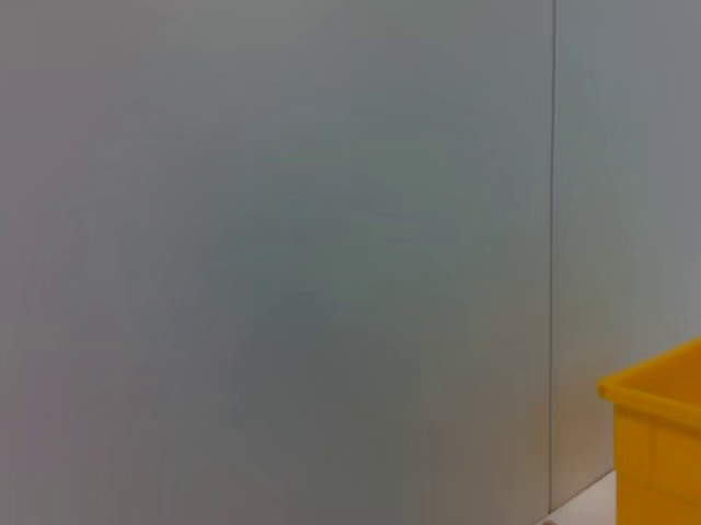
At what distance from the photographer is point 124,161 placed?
0.254 metres

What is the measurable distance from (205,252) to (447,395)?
18.3 centimetres

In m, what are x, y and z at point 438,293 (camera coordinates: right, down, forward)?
(0.054, 0.016, 0.378)

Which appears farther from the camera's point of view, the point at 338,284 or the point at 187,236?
the point at 338,284

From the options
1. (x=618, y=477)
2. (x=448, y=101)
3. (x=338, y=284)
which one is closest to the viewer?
(x=338, y=284)

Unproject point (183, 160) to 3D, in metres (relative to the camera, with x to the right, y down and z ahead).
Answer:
(-0.064, -0.043, 0.270)

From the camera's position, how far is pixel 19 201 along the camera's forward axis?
9.16 inches

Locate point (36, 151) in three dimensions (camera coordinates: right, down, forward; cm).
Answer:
(-10.7, -4.0, 23.5)

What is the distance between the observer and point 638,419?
1.282 feet

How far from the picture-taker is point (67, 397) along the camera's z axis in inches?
9.88

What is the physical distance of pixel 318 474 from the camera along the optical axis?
0.335 meters

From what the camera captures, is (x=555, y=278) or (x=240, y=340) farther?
(x=555, y=278)

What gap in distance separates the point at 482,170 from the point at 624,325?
21.4cm

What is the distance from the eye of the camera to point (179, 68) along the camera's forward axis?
0.868 feet

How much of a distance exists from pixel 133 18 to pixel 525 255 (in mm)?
276

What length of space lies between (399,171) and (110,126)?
0.152 meters

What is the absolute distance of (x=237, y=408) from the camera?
0.300 metres

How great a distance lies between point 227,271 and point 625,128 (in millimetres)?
342

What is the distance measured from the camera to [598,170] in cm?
47.2

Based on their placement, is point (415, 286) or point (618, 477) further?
point (618, 477)

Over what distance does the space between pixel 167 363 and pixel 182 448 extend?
39mm

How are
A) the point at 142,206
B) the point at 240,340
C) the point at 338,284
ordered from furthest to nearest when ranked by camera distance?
the point at 338,284, the point at 240,340, the point at 142,206

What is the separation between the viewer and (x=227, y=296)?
0.290 meters
